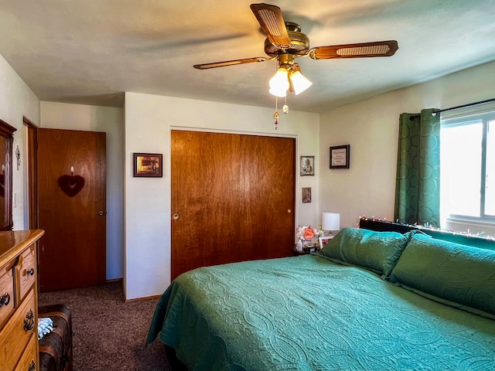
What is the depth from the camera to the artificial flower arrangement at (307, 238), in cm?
328.7
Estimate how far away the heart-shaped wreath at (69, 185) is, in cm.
363.1
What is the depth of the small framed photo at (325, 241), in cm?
322.5
